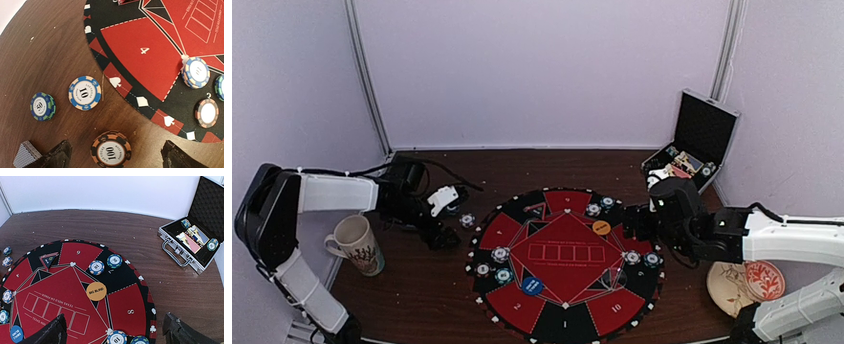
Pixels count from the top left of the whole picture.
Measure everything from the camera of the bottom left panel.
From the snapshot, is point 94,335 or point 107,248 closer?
point 94,335

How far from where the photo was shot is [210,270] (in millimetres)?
312

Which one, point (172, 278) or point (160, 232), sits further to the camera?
point (160, 232)

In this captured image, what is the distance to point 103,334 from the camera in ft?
0.702

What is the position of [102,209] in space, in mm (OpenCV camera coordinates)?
(-54, -231, 515)

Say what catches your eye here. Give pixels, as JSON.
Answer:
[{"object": "open case", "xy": [213, 204]}]

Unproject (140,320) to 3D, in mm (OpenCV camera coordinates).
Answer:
(58, 134, 234)

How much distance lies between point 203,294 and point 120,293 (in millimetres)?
241

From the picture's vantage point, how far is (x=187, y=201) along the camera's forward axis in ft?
1.313

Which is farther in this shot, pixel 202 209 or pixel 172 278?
pixel 202 209

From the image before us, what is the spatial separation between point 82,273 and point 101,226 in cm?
20.0

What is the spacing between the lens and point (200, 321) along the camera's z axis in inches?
8.61

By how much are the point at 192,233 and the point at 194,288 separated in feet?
0.724

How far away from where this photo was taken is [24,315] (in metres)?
0.222

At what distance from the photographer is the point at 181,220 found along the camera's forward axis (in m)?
0.411

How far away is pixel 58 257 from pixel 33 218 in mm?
355

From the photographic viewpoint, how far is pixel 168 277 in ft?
0.984

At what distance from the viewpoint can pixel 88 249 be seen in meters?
0.356
